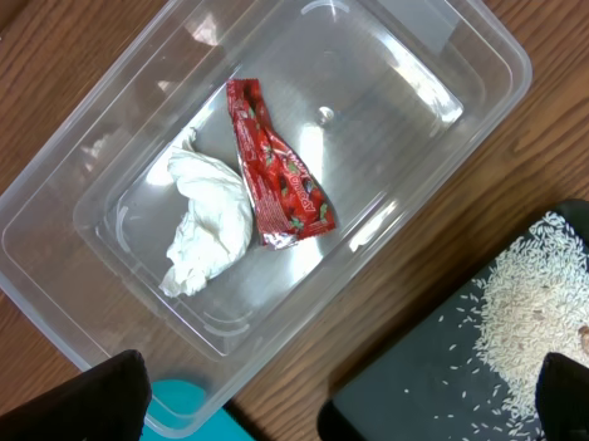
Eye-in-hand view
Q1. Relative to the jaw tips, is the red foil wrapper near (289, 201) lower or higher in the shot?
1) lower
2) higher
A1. 2

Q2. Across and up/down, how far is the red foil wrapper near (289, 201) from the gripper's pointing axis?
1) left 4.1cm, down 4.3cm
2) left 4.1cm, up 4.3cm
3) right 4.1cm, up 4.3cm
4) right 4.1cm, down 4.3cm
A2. 1

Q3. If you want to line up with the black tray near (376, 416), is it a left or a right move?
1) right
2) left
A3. 1

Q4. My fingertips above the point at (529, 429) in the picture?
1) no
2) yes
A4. 2

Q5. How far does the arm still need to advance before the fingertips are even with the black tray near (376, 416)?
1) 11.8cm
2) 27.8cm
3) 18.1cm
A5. 3

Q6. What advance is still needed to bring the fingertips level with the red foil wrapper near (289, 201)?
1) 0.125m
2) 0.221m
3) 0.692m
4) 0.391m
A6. 2

